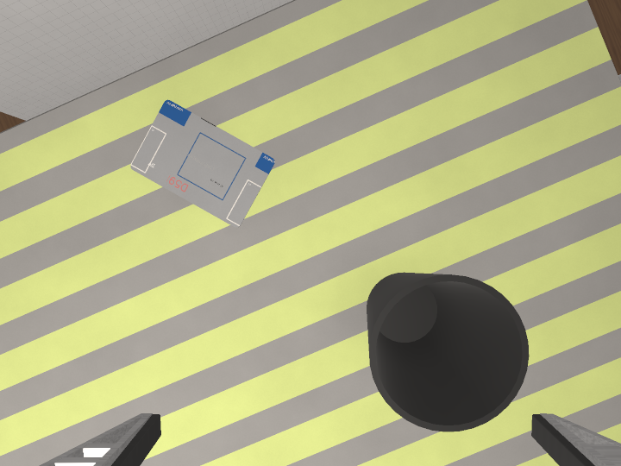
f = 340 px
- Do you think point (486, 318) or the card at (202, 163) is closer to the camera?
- That would be point (486, 318).
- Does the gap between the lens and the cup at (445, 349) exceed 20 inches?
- No.
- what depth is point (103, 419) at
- The camera is 24.2 centimetres from point (103, 419).
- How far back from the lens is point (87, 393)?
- That's 24.2 centimetres.
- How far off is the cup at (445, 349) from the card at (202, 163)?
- About 19.7 centimetres.
